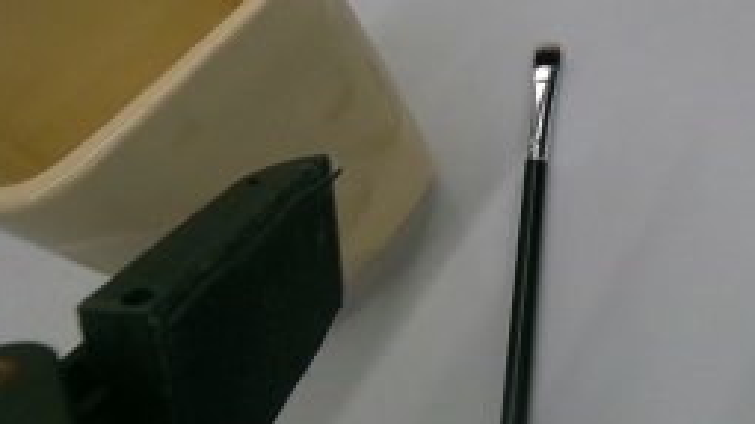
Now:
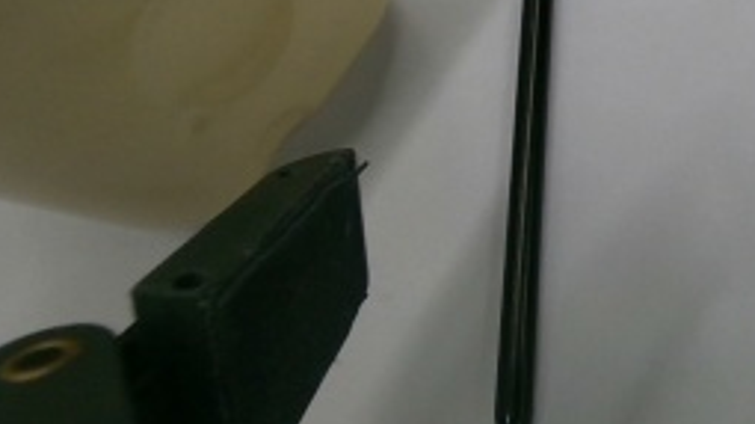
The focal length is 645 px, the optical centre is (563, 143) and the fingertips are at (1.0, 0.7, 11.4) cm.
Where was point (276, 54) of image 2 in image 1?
[359, 217]
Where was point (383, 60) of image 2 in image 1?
[425, 221]
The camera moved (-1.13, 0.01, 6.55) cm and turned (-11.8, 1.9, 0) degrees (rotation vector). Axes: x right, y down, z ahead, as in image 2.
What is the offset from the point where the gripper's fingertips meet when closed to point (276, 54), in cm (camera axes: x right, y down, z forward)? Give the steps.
In image 1: (359, 217)
Lens distortion: small
With the camera's turn undone = (359, 217) rotated by (11.8, -1.9, 0) degrees = (336, 84)
Disparity in x = 336 - 276 = 60 px
Pixels from centre = 336 - 563 = -227 px
Depth = (focal length * move right - pixels from centre * move ahead) / disparity = (645 * (-1.13) - (-227) * 6.55) / 60 = (-728.85 - (-1486.85)) / 60 = 758 / 60 = 12.6 cm
Right of the camera = (x - centre x) * depth / focal length = (276 - 563) * 12.6 / 645 = -5.6 cm
Down from the camera = (y - centre y) * depth / focal length = (54 - 143) * 12.6 / 645 = -1.7 cm
Offset = (right, down, depth) - fingertips = (-5.6, -1.7, 12.6) - (1.0, 0.7, 11.4) = (-6.6, -2.4, 1.2) cm
Is that point where the fingertips would close? no
